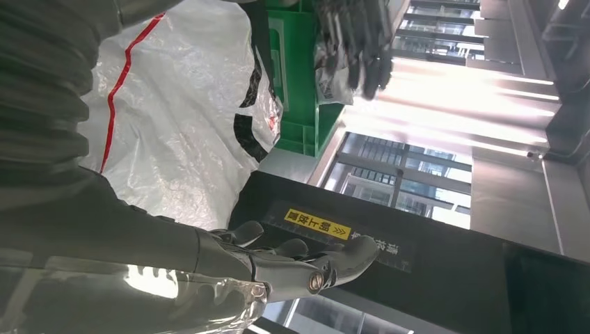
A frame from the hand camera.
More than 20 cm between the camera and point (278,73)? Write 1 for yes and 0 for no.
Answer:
1
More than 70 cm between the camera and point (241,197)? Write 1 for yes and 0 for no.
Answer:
0
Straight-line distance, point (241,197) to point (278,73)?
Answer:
Roughly 244 mm in a straight line.
